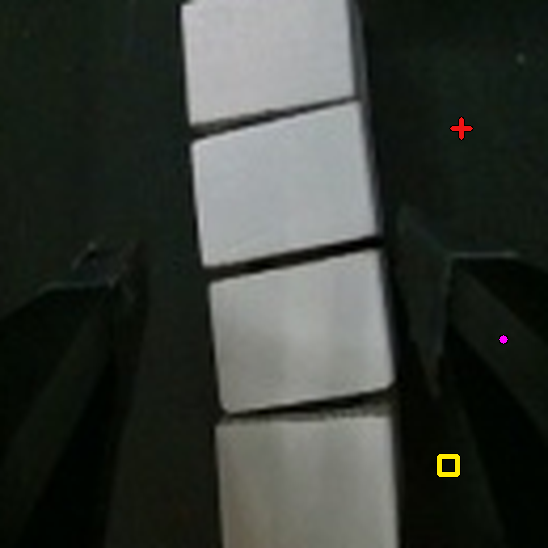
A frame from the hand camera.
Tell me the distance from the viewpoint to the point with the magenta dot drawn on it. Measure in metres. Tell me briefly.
0.103 m.
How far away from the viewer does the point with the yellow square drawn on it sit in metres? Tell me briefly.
About 0.163 m from the camera.
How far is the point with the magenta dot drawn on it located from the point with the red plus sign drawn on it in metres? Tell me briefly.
Close to 0.068 m.
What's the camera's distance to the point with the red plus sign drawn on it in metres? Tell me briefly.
0.161 m.
